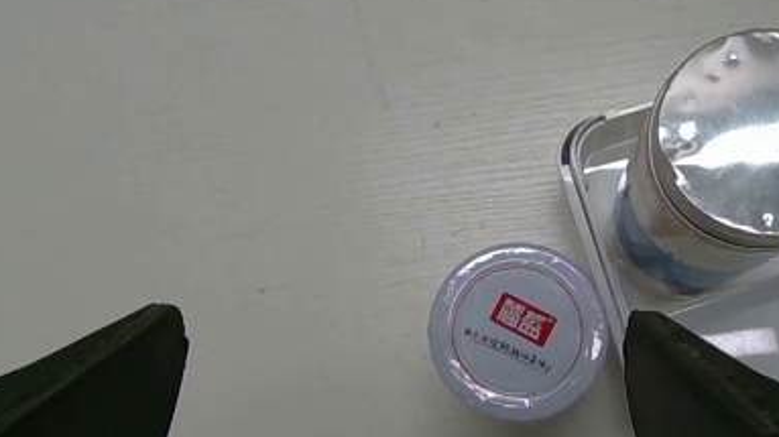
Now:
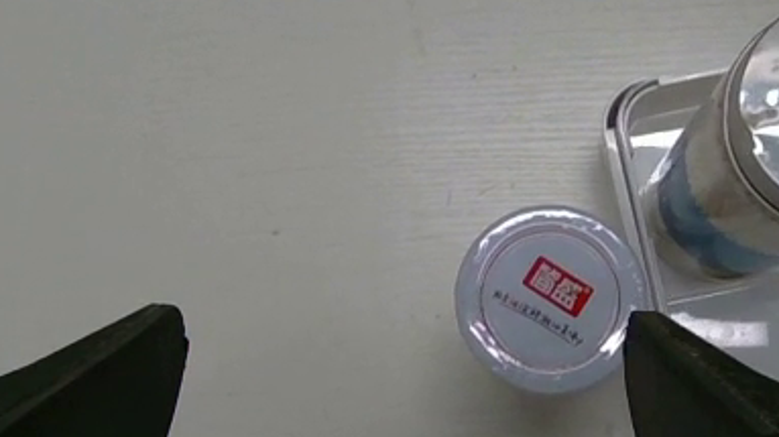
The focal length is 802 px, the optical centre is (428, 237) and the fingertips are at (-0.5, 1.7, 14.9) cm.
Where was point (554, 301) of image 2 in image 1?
[521, 334]
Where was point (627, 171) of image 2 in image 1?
[584, 203]
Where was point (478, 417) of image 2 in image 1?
out of view
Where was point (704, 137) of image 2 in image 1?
[640, 168]
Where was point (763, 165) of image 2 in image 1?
[685, 193]
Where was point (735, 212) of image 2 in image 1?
[674, 236]
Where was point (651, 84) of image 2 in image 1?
[599, 119]
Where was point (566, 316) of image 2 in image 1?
[533, 346]
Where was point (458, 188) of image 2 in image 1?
[431, 232]
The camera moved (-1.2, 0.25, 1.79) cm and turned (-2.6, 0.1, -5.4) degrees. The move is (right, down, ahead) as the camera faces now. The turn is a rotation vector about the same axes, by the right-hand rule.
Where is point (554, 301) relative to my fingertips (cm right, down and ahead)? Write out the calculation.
Same point in image 1: (521, 334)
Lens distortion: small
Without the rotation = (521, 334) rotated by (2.6, -0.1, 5.4) degrees = (511, 305)
Parallax in x = 511 - 554 = -43 px
Pixels from centre = 511 - 428 = 83 px
Depth = (focal length · move right - pixels from centre · move ahead) / parallax = (802 · (-1.2) - 83 · 1.79) / (-43) = (-962.4 - 148.57) / (-43) = -1110.97 / (-43) = 25.8 cm
Right of the camera = (x - centre x) · depth / focal length = (554 - 428) · 25.8 / 802 = 4.1 cm
Down from the camera = (y - centre y) · depth / focal length = (301 - 237) · 25.8 / 802 = 2.1 cm
From the fingertips = (right, down, depth) - fingertips = (4.1, 2.1, 25.8) - (-0.5, 1.7, 14.9) = (4.6, 0.4, 10.9) cm
Would closing now pinch that exact spot? no
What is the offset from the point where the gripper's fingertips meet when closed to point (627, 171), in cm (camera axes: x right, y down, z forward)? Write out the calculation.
Same point in image 1: (584, 203)
Lens distortion: small
Without the rotation = (584, 203) rotated by (2.6, -0.1, 5.4) degrees = (587, 181)
Parallax in x = 587 - 627 = -40 px
Pixels from centre = 587 - 428 = 159 px
Depth = (focal length · move right - pixels from centre · move ahead) / parallax = (802 · (-1.2) - 159 · 1.79) / (-40) = (-962.4 - 284.61) / (-40) = -1247.01 / (-40) = 31.2 cm
Right of the camera = (x - centre x) · depth / focal length = (627 - 428) · 31.2 / 802 = 7.7 cm
Down from the camera = (y - centre y) · depth / focal length = (171 - 237) · 31.2 / 802 = -2.6 cm
From the fingertips = (right, down, depth) - fingertips = (7.7, -2.6, 31.2) - (-0.5, 1.7, 14.9) = (8.2, -4.3, 16.3) cm
Would closing now pinch that exact spot? no
